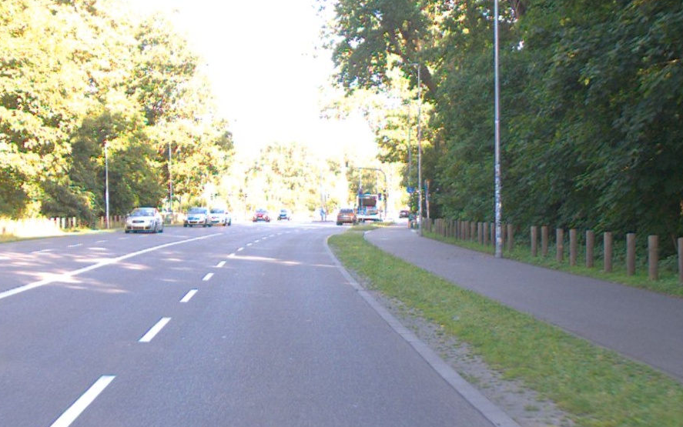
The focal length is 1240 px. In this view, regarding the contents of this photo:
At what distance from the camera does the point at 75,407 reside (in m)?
9.78

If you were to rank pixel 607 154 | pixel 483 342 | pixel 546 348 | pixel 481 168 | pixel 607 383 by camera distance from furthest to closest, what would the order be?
pixel 481 168 → pixel 607 154 → pixel 483 342 → pixel 546 348 → pixel 607 383

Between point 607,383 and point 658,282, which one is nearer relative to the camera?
point 607,383

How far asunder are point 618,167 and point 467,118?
794 inches

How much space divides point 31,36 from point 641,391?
55909 millimetres

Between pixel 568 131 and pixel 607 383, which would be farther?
pixel 568 131

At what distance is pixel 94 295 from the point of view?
22.3 meters

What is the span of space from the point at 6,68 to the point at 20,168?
4.69 metres

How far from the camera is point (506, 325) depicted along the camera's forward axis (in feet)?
54.1

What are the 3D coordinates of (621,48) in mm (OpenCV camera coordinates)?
(5399, -3051, 24371)

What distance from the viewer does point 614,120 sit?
2784cm

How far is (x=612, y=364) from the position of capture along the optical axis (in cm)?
1240

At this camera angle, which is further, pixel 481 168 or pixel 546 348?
pixel 481 168

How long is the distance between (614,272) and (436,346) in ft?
42.7

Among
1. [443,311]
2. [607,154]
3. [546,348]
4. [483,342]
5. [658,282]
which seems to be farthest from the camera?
[607,154]

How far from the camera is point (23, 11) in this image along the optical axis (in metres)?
62.6

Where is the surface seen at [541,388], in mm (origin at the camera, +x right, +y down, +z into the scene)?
(1722, 1440, 10834)

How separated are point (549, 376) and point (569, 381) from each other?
0.49m

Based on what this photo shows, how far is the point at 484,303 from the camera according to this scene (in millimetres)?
20202

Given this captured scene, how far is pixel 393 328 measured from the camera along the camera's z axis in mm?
16819

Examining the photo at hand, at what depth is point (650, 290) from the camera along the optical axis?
22.7 meters

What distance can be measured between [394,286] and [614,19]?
7.12m

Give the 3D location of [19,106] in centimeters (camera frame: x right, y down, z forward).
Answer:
(-1568, -498, 5981)
